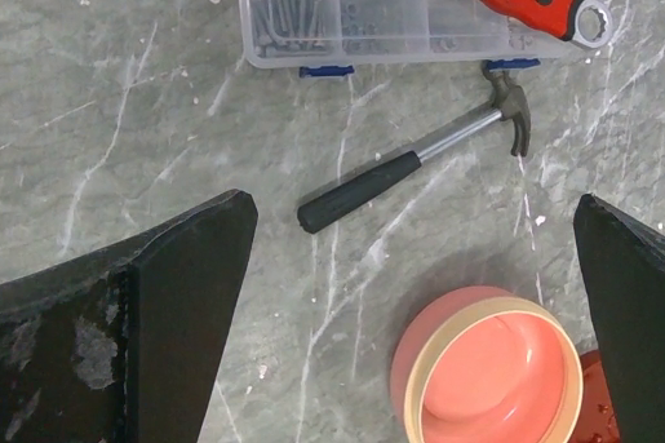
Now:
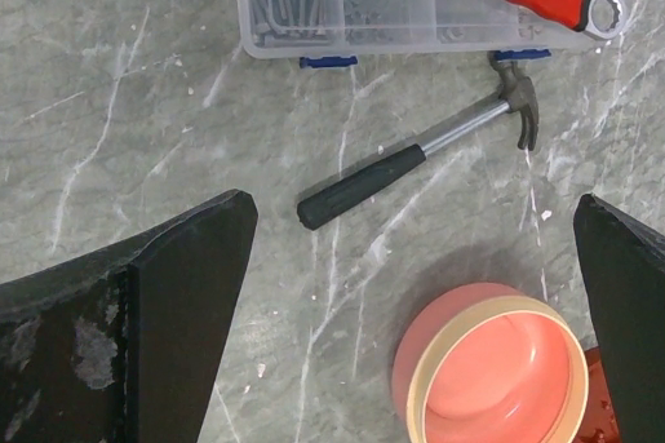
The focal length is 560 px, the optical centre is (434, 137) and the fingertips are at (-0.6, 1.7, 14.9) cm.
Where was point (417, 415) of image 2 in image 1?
[414, 416]
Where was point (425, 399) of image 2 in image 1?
[421, 399]
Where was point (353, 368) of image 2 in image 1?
[352, 370]
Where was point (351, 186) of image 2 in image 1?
[350, 191]
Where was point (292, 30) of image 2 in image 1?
[292, 41]
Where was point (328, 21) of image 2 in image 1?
[327, 32]
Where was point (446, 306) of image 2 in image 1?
[442, 308]
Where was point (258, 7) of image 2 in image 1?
[260, 20]
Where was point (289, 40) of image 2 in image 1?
[290, 51]
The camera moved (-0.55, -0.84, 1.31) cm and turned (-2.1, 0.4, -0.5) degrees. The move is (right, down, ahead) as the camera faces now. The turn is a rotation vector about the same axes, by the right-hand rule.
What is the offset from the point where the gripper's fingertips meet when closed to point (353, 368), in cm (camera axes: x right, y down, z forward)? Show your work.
In image 1: (352, 370)
Lens distortion: small
Corrected for the turn = (352, 370) rotated by (2.1, -0.4, 0.5) degrees = (347, 346)
Parallax in y = 346 - 368 = -22 px
Pixels from centre = 346 - 137 = 209 px
Depth = (focal length * move down - pixels from centre * move ahead) / parallax = (560 * (-0.84) - 209 * 1.31) / (-22) = (-470.4 - 273.79) / (-22) = -744.19 / (-22) = 33.8 cm
Right of the camera = (x - centre x) * depth / focal length = (353 - 434) * 33.8 / 560 = -4.9 cm
Down from the camera = (y - centre y) * depth / focal length = (368 - 137) * 33.8 / 560 = 13.9 cm
From the fingertips = (right, down, depth) - fingertips = (-4.9, 13.9, 33.8) - (-0.6, 1.7, 14.9) = (-4.3, 12.2, 18.9) cm
Would the fingertips close on that exact spot? no
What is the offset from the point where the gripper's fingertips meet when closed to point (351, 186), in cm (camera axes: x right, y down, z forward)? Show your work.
In image 1: (350, 191)
Lens distortion: small
Corrected for the turn = (350, 191) rotated by (2.1, -0.4, 0.5) degrees = (346, 170)
Parallax in y = 170 - 186 = -16 px
Pixels from centre = 170 - 137 = 33 px
Depth = (focal length * move down - pixels from centre * move ahead) / parallax = (560 * (-0.84) - 33 * 1.31) / (-16) = (-470.4 - 43.23) / (-16) = -513.63 / (-16) = 32.1 cm
Right of the camera = (x - centre x) * depth / focal length = (351 - 434) * 32.1 / 560 = -4.8 cm
Down from the camera = (y - centre y) * depth / focal length = (186 - 137) * 32.1 / 560 = 2.8 cm
From the fingertips = (right, down, depth) - fingertips = (-4.8, 2.8, 32.1) - (-0.6, 1.7, 14.9) = (-4.2, 1.1, 17.2) cm
Would the fingertips close on that exact spot? no
